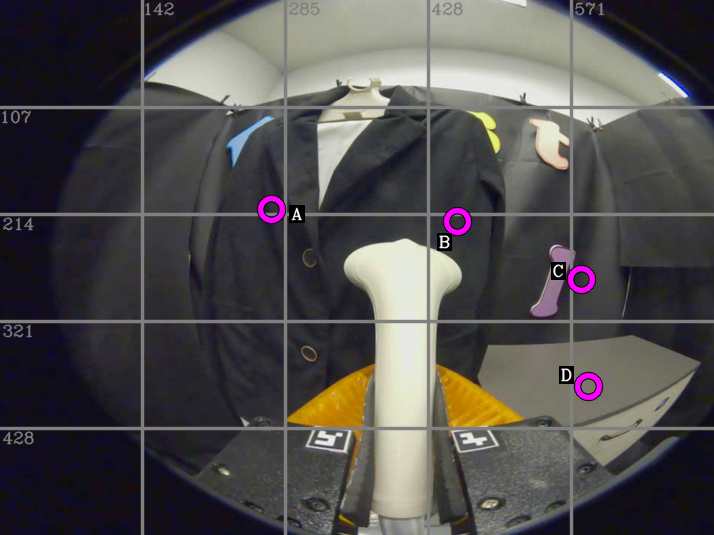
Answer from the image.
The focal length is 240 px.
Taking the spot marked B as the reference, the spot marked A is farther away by 3.7 cm.
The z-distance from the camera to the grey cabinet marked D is 17.2 cm.
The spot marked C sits 58.8 cm from the camera.
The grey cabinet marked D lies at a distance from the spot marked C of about 66.2 cm.
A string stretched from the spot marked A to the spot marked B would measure 22.5 cm.
